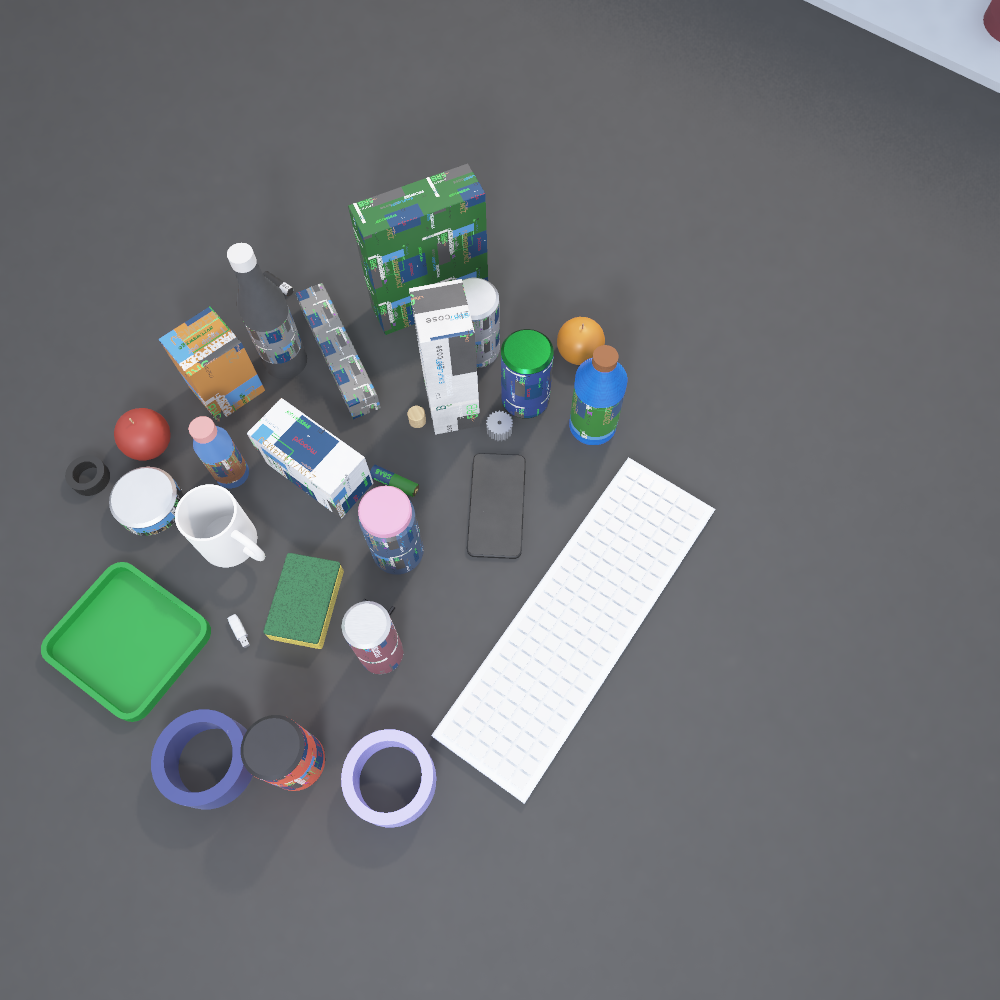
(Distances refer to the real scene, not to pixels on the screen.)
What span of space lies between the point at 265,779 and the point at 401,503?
0.323m

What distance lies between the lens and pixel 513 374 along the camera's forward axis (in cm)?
109.8

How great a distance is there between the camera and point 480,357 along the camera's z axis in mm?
1201

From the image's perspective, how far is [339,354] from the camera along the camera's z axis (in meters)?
1.195

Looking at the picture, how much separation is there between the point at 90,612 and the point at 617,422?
0.706 meters

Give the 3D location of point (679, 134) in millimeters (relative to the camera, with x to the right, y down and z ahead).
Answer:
(284, -578, 1396)

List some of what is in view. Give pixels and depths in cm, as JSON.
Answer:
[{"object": "box", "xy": [338, 351], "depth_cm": 119.7}, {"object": "cylinder", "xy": [416, 416], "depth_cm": 117.4}]

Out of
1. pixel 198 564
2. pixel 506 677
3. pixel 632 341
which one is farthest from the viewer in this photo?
pixel 632 341

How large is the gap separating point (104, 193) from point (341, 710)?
891 millimetres

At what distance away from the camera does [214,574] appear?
1113 mm

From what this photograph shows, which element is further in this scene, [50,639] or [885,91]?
[885,91]

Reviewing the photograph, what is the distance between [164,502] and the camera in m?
1.114

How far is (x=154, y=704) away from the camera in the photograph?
104.5 cm

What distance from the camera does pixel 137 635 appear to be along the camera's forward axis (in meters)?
1.079

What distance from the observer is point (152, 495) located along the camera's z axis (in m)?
1.118

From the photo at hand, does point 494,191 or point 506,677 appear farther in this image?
point 494,191

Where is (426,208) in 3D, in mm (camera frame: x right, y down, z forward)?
(-90, -355, 1076)

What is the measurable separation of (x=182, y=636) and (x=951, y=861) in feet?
3.023
